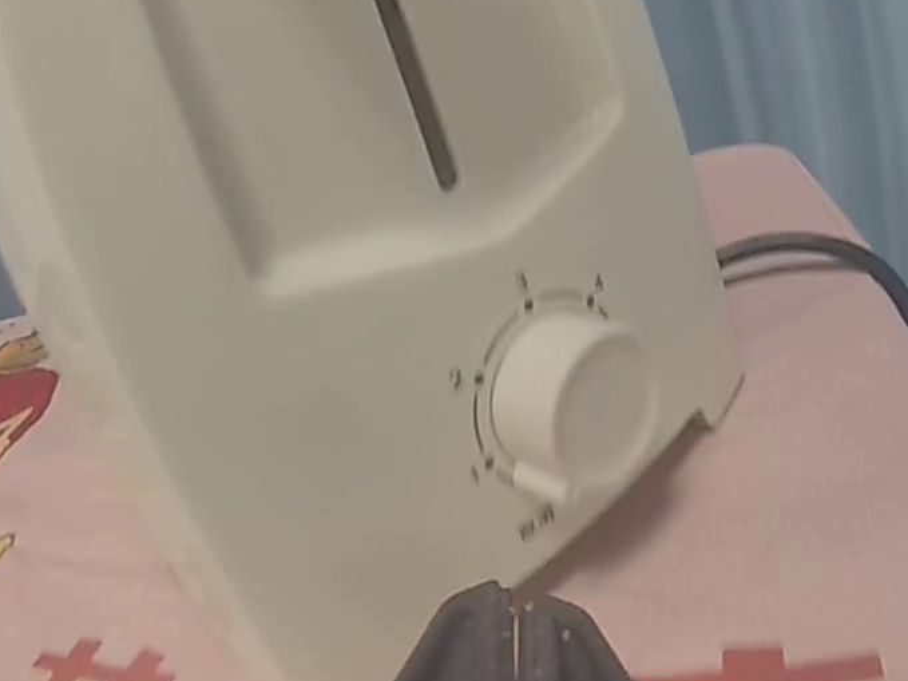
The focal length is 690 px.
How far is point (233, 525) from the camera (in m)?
0.088
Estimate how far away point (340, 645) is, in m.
0.098
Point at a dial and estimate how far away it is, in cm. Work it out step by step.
Position in the image: (571, 394)
Edge pixels: (569, 310), (574, 498)
Span in pixels = √((574 - 569)² + (498 - 310)²) = 188 px
Physical span ≈ 3.0 cm
Distance from the camera = focal length · physical span / span in pixels = 690 · 3.0 / 188 = 11.0 cm
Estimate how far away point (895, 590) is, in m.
0.098
